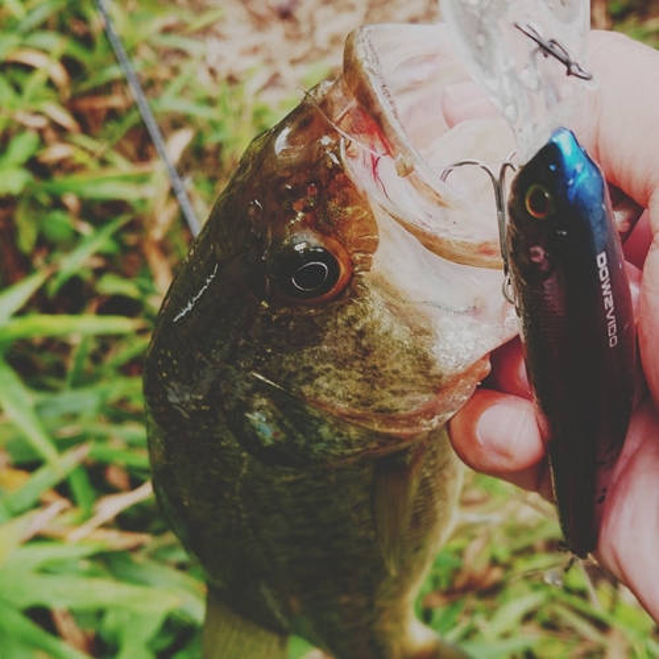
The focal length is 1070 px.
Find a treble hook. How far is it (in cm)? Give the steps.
Pixel: (497, 202)
Opposite edges: (484, 162), (514, 302)
Apparent size = sqrt((514 - 484)^2 + (302 - 162)^2) = 143 px
Physical size: about 3.1 cm
Distance from the camera = focal length * physical size / apparent size = 1070 * 3.1 / 143 = 23.2 cm
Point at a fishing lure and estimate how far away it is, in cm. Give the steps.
Pixel: (571, 327)
Opposite edges: (559, 129), (591, 548)
Apparent size = sqrt((591 - 559)^2 + (548 - 129)^2) = 420 px
Physical size: about 8.6 cm
Distance from the camera = focal length * physical size / apparent size = 1070 * 8.6 / 420 = 21.9 cm
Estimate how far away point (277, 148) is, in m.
0.261
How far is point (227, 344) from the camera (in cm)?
28.3
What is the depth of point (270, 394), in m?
0.283
